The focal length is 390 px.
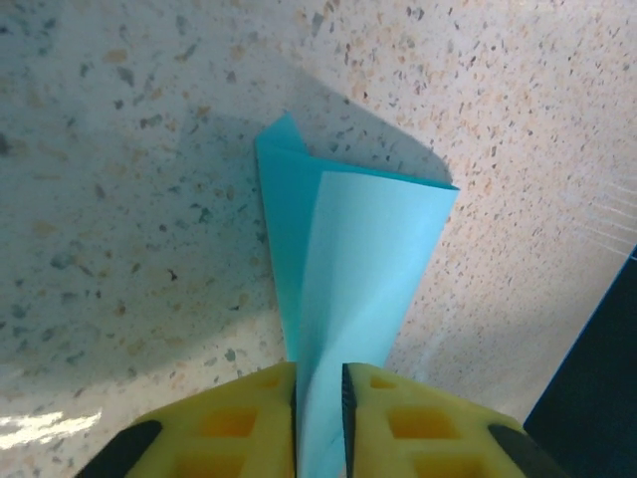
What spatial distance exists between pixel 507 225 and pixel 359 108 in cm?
13.1

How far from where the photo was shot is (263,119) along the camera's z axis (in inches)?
3.28

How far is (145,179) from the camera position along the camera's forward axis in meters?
0.073

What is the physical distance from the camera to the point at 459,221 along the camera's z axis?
6.32 inches

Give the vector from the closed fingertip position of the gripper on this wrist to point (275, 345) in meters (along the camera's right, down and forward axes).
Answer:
(-0.015, -0.001, 0.027)

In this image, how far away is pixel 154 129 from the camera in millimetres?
70

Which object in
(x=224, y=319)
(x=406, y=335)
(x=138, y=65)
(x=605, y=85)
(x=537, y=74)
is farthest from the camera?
(x=605, y=85)

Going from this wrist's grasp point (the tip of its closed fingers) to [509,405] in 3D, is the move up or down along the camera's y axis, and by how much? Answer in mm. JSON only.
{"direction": "down", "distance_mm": 152}

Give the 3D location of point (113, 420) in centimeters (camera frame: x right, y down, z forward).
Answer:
(-5.0, 4.4, 9.3)

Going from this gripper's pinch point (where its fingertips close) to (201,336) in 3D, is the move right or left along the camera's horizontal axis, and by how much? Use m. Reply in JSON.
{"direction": "left", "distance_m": 0.031}

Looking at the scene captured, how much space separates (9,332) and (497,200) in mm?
176

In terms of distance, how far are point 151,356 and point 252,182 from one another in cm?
4.8

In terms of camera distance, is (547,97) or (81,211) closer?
(81,211)

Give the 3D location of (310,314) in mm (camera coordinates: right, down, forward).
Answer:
(-2, 21, 107)

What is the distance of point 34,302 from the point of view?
0.070 meters

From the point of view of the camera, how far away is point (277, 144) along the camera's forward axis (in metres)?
0.088

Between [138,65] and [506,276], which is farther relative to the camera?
[506,276]

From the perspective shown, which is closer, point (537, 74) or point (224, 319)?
point (224, 319)

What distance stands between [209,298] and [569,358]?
697 mm

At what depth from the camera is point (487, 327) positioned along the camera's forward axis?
249mm

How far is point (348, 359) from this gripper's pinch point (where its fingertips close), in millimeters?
47

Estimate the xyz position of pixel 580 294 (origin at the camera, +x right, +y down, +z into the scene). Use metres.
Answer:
(0.280, 0.060, 0.409)

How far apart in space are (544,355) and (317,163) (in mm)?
456

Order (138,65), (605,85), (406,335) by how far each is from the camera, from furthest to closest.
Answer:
(605,85) → (406,335) → (138,65)

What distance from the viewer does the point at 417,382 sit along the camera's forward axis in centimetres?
7.7

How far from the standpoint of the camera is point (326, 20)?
0.083 metres

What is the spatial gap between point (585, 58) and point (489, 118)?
0.238 feet
